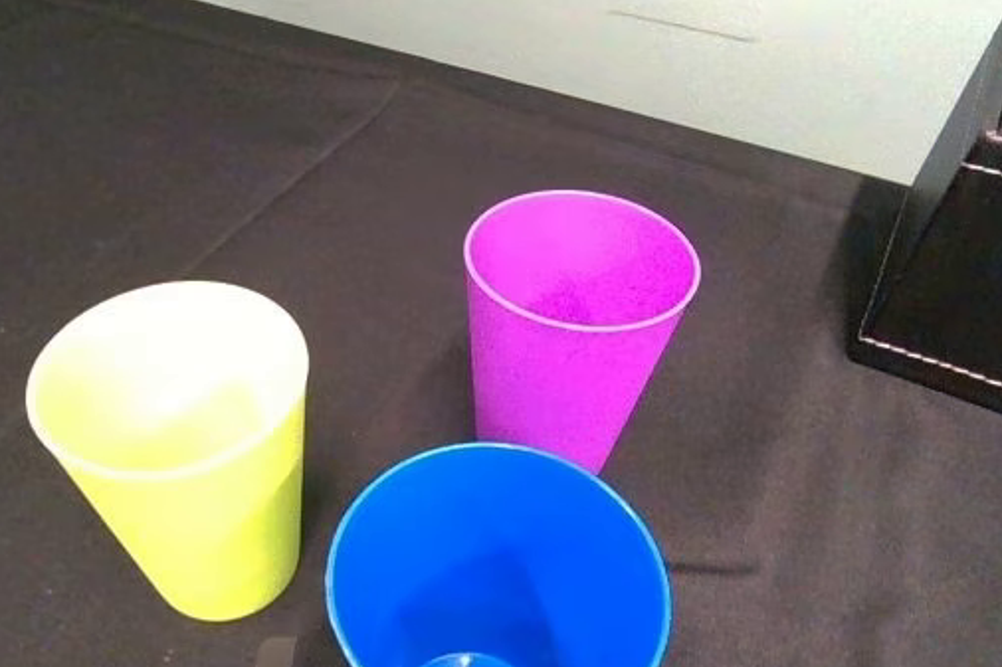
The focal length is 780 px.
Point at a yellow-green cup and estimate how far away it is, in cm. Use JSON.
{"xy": [165, 396], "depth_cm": 21.3}
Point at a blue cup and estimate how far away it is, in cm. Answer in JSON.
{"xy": [500, 602], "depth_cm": 20.0}
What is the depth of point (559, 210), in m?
0.237
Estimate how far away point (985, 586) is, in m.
0.238
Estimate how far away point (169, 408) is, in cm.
21.6
